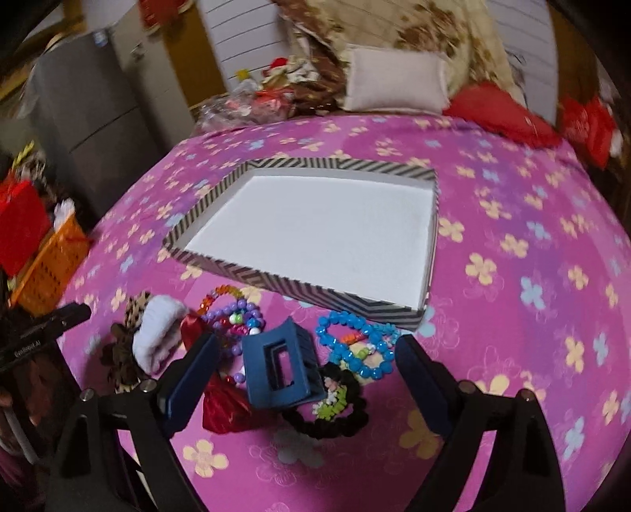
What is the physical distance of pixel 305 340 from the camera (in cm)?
18.1

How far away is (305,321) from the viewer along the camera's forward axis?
0.713 ft

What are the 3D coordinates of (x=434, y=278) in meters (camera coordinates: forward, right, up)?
(0.214, 0.129, -0.009)

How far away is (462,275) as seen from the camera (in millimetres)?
207

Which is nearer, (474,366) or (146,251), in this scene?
(474,366)

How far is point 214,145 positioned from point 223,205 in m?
0.468

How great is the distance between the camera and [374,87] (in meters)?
0.677

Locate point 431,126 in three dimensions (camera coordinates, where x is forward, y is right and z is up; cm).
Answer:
(43.3, 29.5, 33.4)

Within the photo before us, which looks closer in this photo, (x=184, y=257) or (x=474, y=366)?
(x=474, y=366)

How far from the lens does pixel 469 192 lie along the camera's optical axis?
0.286m

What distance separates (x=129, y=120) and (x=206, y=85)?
0.508 m

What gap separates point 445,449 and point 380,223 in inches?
10.27

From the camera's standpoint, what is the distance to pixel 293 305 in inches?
9.09

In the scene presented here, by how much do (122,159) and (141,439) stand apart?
154.6cm

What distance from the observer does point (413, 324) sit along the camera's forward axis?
6.89 inches

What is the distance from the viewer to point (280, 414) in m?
0.165

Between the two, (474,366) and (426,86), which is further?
(426,86)

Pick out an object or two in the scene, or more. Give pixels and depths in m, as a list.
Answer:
- striped tray (300, 288): 0.207 m
